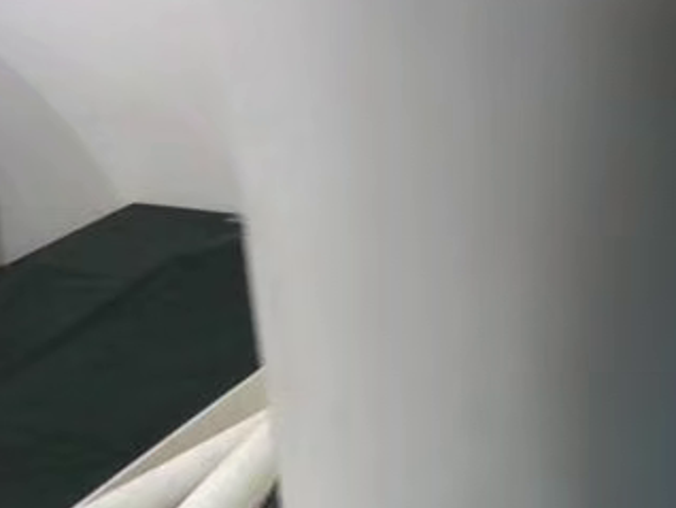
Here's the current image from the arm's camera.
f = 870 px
Looking at this photo, is the leg @ 623,341 farther from the camera than pixel 200,460? (yes/no)
no
So is pixel 41,15 further from the camera than 22 inches, would you say? (yes/no)
yes
Which one is more distant from the lens: pixel 52,24 or pixel 555,307?
pixel 52,24
Compute the depth of pixel 619,249 in camera coordinates. Report lengths in inches. Digits only.
1.7
